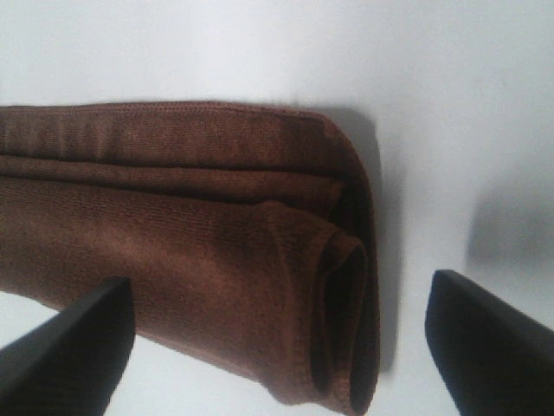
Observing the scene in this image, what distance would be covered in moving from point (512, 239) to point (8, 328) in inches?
12.57

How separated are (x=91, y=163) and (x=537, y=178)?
18.9cm

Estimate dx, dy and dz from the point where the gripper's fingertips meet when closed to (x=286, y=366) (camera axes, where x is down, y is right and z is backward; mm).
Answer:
(19, 2, -6)

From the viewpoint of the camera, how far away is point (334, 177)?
0.511ft

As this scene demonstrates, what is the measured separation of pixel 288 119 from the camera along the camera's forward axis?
161 mm

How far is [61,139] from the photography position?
0.749ft

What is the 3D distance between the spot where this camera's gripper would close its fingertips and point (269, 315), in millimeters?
11

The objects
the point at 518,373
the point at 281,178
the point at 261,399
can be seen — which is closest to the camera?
the point at 518,373

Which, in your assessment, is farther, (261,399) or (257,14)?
(261,399)

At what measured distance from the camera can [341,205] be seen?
15.2 centimetres

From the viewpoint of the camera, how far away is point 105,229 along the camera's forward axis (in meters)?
0.168

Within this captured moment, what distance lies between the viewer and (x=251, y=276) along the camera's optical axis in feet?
0.436

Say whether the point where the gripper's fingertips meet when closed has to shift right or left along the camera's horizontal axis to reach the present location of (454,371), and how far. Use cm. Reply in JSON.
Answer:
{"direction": "right", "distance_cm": 4.3}

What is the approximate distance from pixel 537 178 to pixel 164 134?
0.144 metres

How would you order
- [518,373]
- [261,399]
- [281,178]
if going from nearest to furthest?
[518,373] < [281,178] < [261,399]

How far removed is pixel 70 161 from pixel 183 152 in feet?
0.244

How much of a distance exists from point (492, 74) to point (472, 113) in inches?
0.49

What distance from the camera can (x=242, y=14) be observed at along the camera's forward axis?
17.2cm

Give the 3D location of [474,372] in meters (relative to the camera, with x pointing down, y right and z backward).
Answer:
(0.040, 0.044, -0.097)

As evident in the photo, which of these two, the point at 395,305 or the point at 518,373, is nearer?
the point at 518,373

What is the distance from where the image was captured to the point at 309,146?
0.521 ft

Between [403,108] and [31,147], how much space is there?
0.203m

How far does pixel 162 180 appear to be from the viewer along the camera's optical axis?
0.185 meters

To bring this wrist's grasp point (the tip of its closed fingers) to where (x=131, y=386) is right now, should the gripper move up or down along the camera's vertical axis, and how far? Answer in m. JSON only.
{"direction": "down", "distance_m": 0.078}

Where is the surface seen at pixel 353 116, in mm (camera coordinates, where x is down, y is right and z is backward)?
(-28, 28, -156)

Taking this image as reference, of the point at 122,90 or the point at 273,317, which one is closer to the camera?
the point at 273,317

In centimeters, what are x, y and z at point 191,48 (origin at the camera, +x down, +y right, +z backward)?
(-6.2, -3.7, -18.6)
